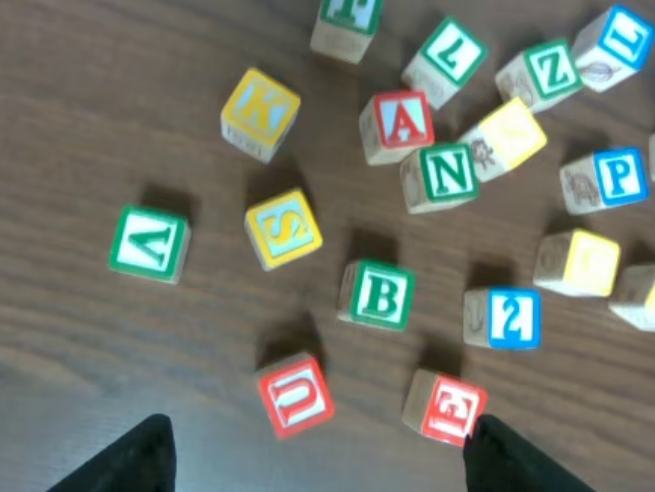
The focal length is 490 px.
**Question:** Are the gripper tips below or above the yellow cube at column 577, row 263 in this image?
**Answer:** Below

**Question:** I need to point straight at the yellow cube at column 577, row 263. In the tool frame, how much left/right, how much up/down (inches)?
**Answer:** 5.6 in to the right / 1.6 in down

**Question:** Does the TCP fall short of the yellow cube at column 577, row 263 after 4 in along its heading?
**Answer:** Yes

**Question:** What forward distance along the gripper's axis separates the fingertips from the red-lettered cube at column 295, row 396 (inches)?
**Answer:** About 4.5 in

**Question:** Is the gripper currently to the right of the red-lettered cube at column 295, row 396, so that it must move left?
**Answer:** Yes

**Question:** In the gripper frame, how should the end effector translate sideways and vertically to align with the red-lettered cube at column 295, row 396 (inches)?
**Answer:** 0.4 in to the left / 3.4 in down

